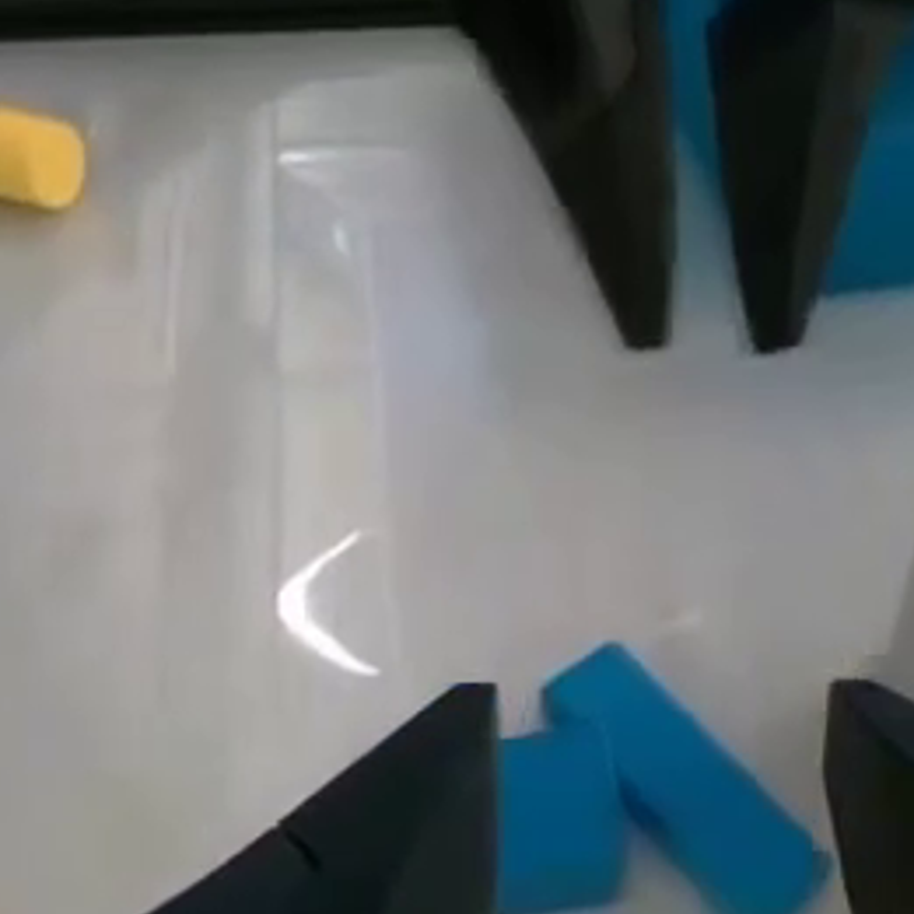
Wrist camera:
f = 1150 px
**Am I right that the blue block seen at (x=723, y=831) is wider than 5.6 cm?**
No

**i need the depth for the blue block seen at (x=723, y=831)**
I'd say 24.8 cm.

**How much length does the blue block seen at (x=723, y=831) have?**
About 7.4 cm, I think.

